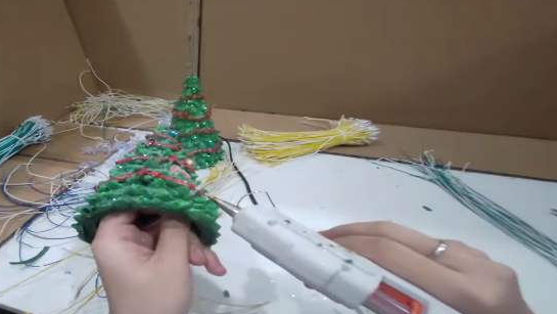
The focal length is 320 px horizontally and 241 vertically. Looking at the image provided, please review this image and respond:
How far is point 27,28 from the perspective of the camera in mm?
443

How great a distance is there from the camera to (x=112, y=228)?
0.18 meters

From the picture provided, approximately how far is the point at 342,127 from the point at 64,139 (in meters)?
0.47

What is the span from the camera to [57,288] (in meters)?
0.25

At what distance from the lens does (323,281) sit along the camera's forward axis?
0.16m

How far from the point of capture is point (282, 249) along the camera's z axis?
167 millimetres

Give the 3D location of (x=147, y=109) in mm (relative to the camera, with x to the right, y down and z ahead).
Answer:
(-264, -131, 624)

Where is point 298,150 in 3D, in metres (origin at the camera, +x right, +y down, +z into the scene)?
(0.026, -0.014, 0.549)

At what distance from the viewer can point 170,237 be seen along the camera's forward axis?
19.1 centimetres

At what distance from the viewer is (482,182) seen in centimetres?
56.0

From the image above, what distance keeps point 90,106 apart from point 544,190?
0.74 meters

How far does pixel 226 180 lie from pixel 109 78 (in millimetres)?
472

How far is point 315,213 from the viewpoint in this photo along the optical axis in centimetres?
43.0

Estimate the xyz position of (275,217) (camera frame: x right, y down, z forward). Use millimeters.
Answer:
(-3, 43, 182)

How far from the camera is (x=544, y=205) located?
1.733ft
